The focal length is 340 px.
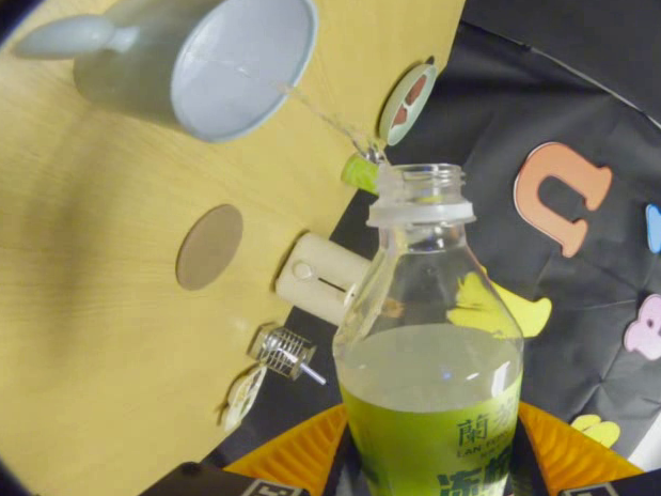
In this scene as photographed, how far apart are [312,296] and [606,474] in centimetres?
53.6

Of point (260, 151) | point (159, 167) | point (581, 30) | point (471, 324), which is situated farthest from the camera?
point (581, 30)

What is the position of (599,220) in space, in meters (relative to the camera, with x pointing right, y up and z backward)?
(0.772, 0.106, -0.779)

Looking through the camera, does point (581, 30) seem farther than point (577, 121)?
No

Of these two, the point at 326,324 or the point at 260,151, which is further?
the point at 326,324

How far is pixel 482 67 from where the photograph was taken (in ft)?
2.67

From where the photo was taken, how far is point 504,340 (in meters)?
0.09

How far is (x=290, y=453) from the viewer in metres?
0.10

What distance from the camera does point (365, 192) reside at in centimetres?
86.1

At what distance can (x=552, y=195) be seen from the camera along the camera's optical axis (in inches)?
31.43

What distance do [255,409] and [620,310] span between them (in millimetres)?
1167

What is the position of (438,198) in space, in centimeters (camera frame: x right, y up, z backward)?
(3.2, 1.8, -10.0)

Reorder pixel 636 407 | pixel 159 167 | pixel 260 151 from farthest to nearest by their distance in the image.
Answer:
pixel 636 407
pixel 260 151
pixel 159 167

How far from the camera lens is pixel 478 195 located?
0.82m

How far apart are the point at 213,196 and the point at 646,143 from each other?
3.975ft

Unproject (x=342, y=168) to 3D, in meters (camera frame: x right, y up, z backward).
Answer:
(0.017, 0.185, -0.692)

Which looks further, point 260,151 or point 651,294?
point 651,294

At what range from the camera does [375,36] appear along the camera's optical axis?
0.45 meters

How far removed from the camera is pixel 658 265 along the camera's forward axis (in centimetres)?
72.5

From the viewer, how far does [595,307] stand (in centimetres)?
77.1

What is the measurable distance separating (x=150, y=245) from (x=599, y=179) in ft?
3.55

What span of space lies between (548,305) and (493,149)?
0.53m

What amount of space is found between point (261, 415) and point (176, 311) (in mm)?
671
